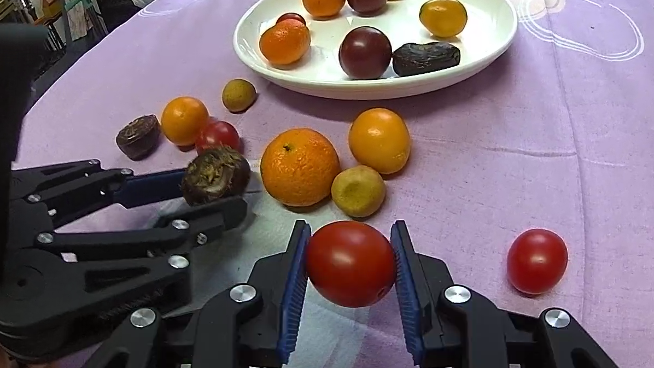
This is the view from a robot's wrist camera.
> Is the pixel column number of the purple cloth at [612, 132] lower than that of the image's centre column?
No
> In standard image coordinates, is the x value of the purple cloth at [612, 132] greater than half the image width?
Yes
